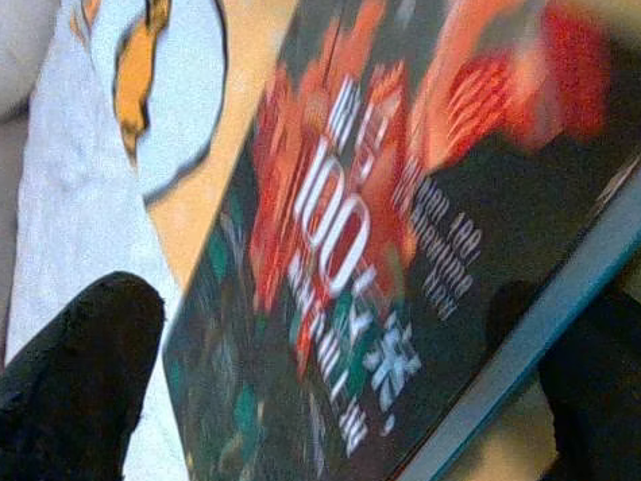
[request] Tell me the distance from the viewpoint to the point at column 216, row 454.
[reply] 193 millimetres
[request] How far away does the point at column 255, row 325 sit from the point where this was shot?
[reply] 174 millimetres
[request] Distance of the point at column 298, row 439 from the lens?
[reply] 138 millimetres
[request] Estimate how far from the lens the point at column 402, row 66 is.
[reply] 117 millimetres
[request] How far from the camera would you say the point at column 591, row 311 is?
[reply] 78 millimetres
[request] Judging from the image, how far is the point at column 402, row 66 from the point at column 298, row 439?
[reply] 94 millimetres
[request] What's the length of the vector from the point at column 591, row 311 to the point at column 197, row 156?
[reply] 196 millimetres
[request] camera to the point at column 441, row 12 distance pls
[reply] 107 millimetres
